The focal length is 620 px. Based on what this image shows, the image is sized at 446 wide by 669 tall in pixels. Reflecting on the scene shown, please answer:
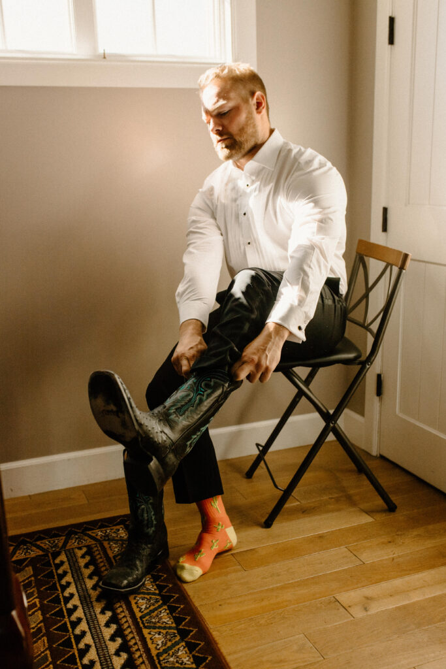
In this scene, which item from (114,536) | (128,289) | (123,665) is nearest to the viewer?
(123,665)

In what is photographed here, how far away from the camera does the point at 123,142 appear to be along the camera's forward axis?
2.26 m

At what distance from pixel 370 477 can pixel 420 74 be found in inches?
54.5

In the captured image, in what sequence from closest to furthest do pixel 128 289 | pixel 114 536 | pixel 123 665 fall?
pixel 123 665 < pixel 114 536 < pixel 128 289

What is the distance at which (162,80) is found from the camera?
226 cm

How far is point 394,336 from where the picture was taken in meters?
2.41

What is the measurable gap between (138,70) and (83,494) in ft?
5.16

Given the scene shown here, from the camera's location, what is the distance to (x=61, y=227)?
2244mm

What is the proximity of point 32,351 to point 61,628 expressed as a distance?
1.03 metres

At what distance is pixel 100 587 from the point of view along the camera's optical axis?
1719 mm

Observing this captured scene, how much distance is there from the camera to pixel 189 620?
61.9 inches

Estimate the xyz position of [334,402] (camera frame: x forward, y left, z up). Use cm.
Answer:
(276, -50, -30)

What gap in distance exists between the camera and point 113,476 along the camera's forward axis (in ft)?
8.09

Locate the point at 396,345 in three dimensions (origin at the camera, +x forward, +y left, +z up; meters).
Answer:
(2.41, -0.67, -0.04)

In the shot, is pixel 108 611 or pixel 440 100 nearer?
pixel 108 611

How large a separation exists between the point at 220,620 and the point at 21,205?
1.51 m

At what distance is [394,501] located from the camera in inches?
86.0

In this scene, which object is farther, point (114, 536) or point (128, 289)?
point (128, 289)

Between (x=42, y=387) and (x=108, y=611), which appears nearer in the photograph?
(x=108, y=611)

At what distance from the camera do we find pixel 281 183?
194 centimetres

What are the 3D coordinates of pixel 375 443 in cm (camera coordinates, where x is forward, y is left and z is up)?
(257, -63, -45)

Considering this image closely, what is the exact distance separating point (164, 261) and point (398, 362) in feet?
3.25

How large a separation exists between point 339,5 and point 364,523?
6.38 feet
